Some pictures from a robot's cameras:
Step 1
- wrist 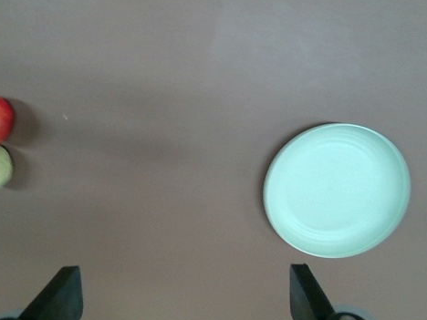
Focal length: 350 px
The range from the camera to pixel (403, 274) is 622 mm.
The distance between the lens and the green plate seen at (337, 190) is 578 mm.
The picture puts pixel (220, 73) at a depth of 539 mm.
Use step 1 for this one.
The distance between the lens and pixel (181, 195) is 593 mm.
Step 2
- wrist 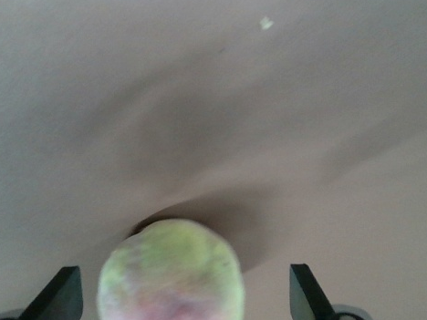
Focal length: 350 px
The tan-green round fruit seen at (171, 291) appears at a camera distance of 174 mm.
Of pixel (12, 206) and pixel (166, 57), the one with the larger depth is pixel (12, 206).
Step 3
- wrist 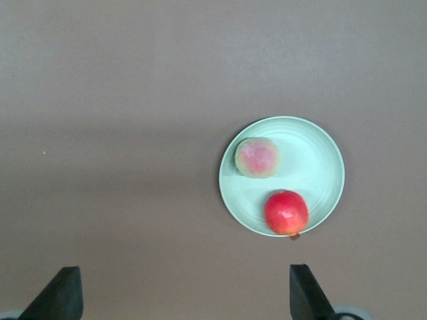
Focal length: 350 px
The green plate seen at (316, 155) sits 647 mm from the camera.
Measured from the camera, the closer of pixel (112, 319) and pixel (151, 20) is pixel (151, 20).
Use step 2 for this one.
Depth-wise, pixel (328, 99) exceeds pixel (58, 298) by 56 mm.
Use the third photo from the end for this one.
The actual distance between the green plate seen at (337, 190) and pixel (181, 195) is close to 254 mm.
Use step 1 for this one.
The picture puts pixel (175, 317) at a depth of 656 mm.
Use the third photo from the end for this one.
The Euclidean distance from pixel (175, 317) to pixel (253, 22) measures 529 mm.
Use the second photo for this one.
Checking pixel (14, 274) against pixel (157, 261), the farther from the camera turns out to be pixel (14, 274).
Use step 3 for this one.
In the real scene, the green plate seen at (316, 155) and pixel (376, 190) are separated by 133 mm, point to point.
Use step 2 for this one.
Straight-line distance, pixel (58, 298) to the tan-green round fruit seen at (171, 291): 60 mm.
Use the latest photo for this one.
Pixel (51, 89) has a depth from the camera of 644 mm.
